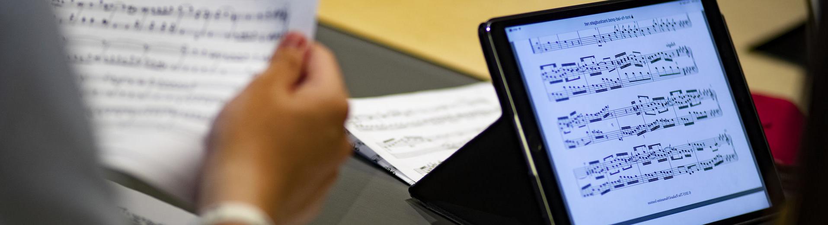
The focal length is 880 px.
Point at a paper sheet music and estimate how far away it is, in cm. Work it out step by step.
Position in the image: (420, 126)
Opposite edges: (355, 142), (499, 106)
Span in the image = √((499 - 355)² + (142 - 106)²) = 148 px
True span ≈ 14.0 cm
Depth = focal length · true span / span in the image = 880 · 14.0 / 148 = 83.2 cm
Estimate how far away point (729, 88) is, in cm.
69.5
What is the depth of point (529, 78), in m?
0.613
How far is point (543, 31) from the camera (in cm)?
63.1
